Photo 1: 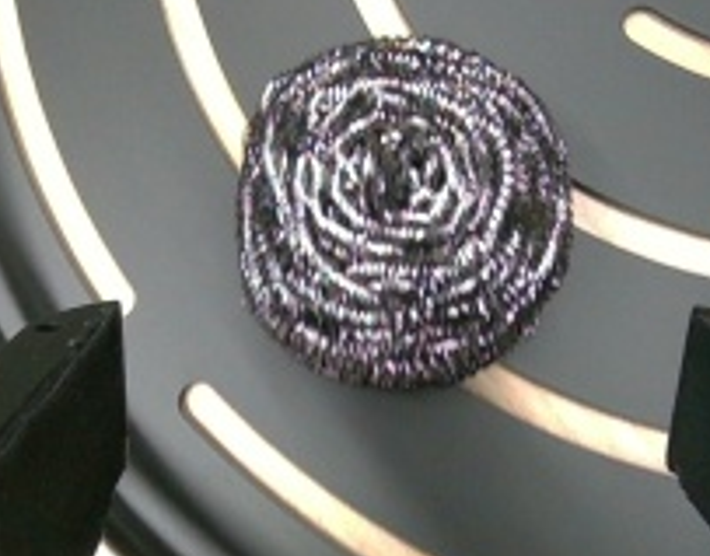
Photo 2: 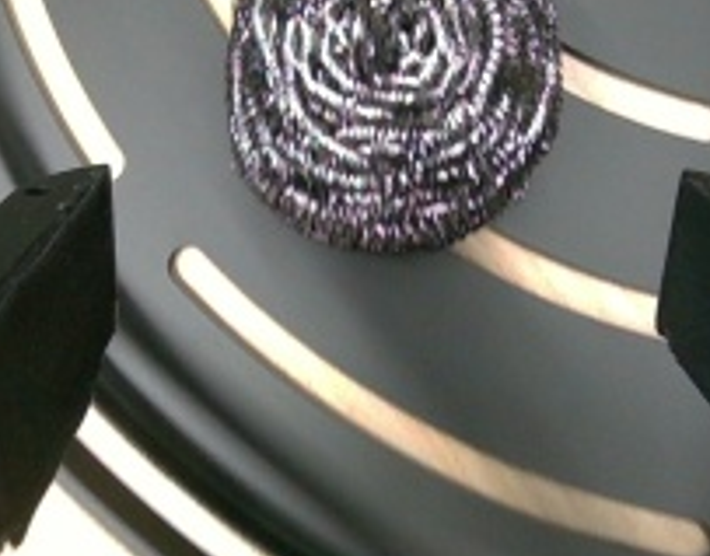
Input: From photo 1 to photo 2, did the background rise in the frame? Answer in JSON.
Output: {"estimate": "yes"}
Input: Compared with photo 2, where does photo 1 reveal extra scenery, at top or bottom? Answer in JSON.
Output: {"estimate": "top"}
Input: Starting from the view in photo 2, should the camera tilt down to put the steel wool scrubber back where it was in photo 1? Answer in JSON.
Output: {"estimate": "no"}
